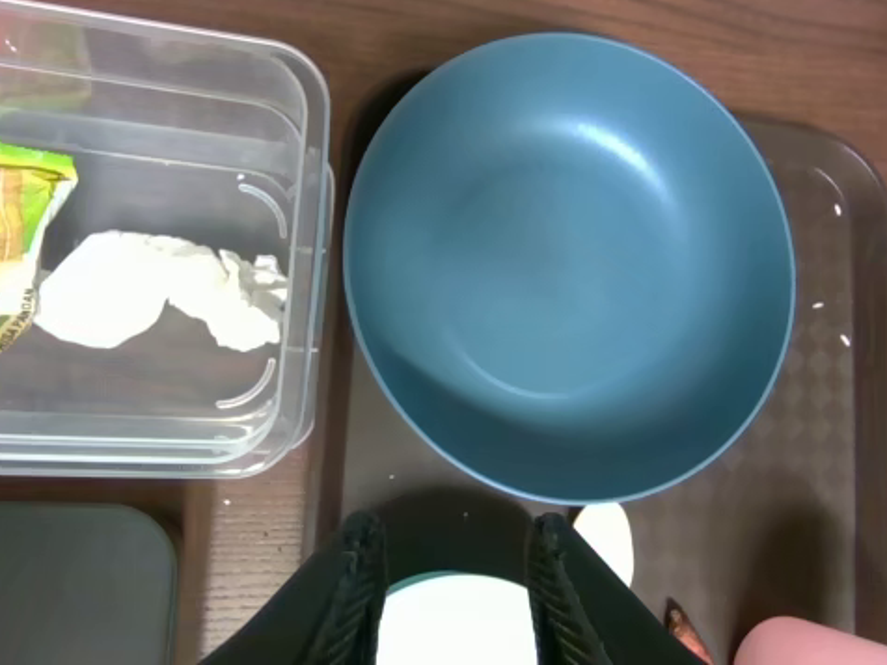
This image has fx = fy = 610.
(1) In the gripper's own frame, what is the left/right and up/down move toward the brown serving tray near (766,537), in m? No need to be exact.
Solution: Right: 0.16 meters / down: 0.16 meters.
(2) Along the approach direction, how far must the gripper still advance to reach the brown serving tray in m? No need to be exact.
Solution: 0.16 meters.
